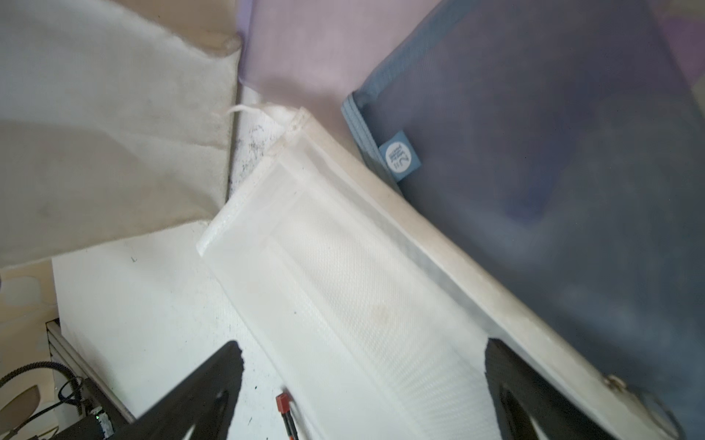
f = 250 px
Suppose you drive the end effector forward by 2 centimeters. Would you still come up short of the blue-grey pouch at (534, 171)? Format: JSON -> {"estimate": true}
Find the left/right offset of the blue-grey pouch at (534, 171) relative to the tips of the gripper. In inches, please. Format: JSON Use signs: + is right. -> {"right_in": 3.3}
